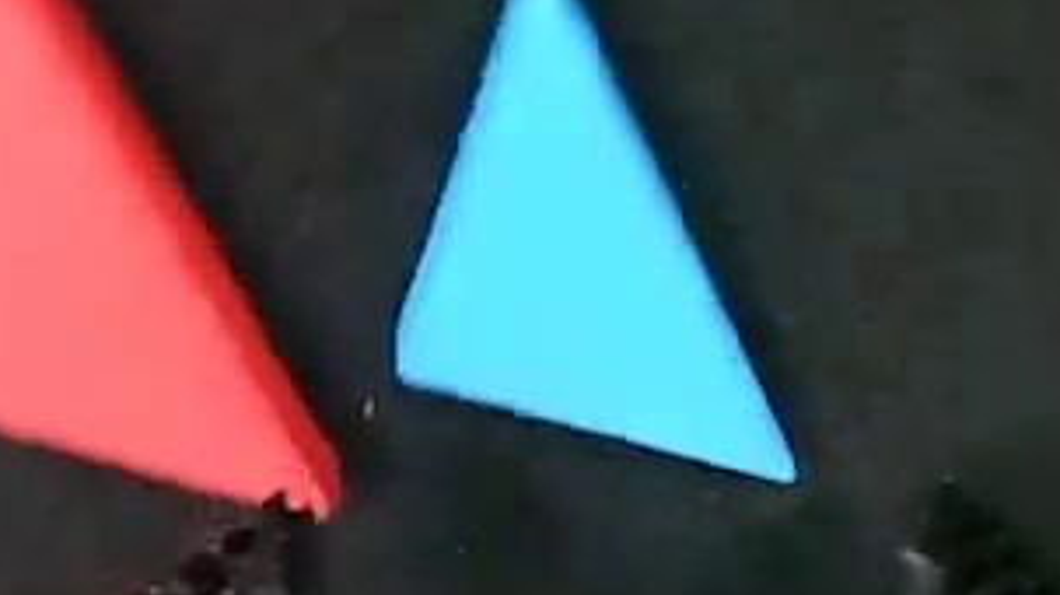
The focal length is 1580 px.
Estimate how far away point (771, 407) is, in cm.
14.4
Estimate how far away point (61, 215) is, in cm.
12.7
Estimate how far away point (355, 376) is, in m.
0.140
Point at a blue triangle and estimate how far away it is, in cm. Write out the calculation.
Location: (571, 267)
Opposite edges: (395, 335), (675, 207)
Apparent span = √((675 - 395)² + (335 - 207)²) = 308 px
Physical span ≈ 2.5 cm
Depth = focal length · physical span / apparent span = 1580 · 2.5 / 308 = 12.8 cm
